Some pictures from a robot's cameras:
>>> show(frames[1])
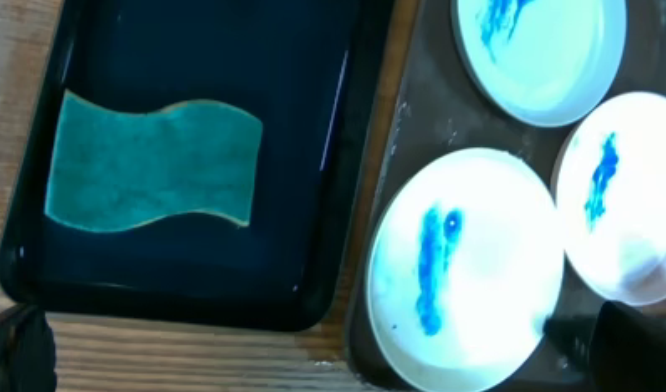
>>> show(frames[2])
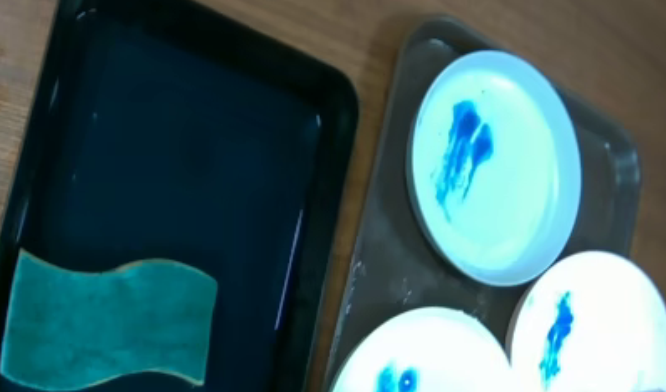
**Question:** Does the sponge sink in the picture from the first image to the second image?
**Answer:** yes

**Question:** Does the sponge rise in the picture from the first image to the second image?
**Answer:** no

